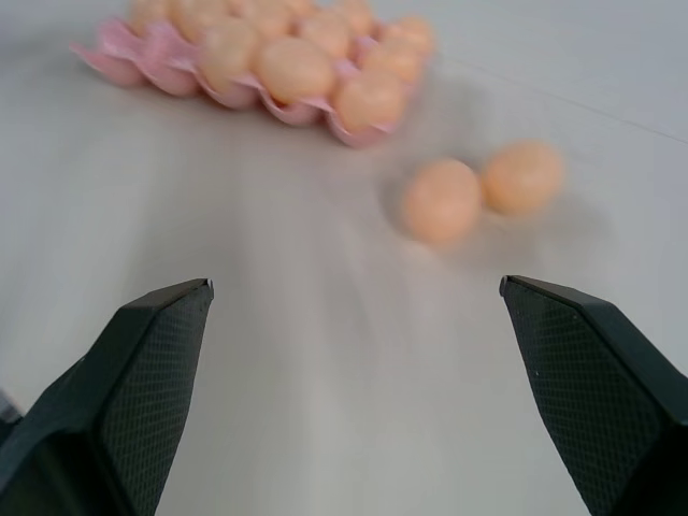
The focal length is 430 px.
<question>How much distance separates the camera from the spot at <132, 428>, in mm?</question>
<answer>62 mm</answer>
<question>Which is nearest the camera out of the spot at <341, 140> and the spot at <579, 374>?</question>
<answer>the spot at <579, 374></answer>
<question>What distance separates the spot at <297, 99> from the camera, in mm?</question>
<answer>256 mm</answer>
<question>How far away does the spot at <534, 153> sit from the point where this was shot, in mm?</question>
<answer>227 mm</answer>
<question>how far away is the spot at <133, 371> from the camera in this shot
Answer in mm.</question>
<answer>62 mm</answer>
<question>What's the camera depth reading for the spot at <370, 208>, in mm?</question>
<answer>240 mm</answer>
